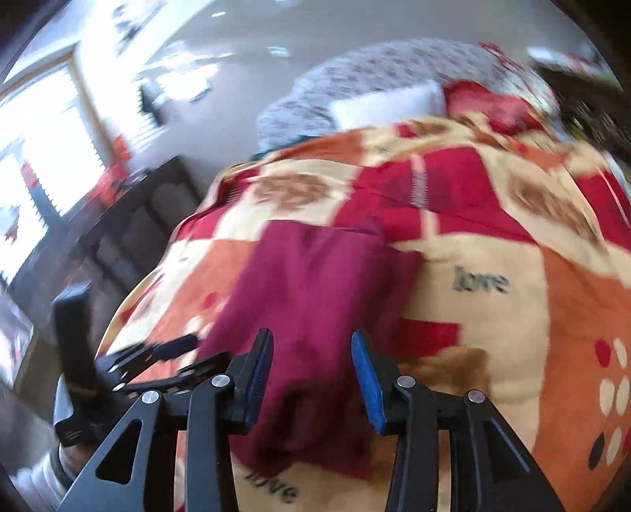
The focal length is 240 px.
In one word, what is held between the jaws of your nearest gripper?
Nothing

Find the depth of the spot at x=316, y=284. No need to be exact.
0.22 metres.

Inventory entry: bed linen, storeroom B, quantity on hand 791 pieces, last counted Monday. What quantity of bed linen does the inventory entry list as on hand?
The entry lists 791 pieces of bed linen on hand.

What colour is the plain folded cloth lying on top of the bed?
Maroon

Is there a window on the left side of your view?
Yes, there is.

